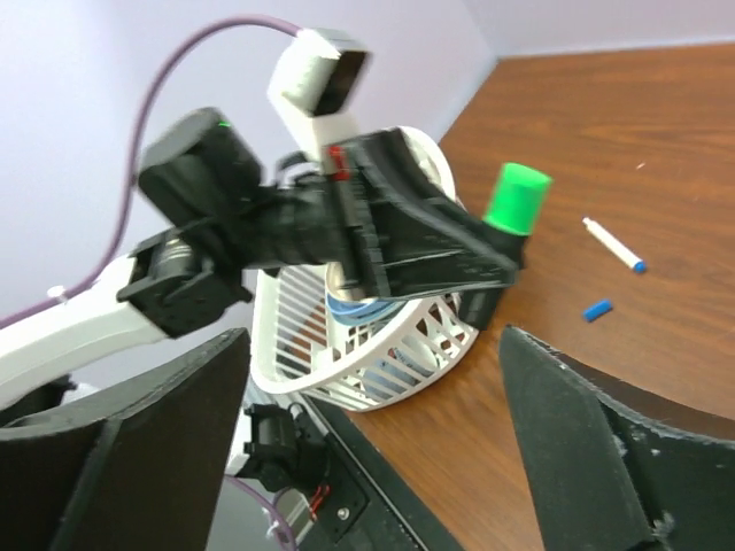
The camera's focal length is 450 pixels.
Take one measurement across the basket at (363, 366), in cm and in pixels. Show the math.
True size ~ 28.3 cm
Edge pixels: (254, 321), (457, 362)
Apparent size = sqrt((457 - 254)**2 + (362 - 321)**2) = 207 px
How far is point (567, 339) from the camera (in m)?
0.51
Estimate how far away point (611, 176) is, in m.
0.59
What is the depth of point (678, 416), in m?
0.08
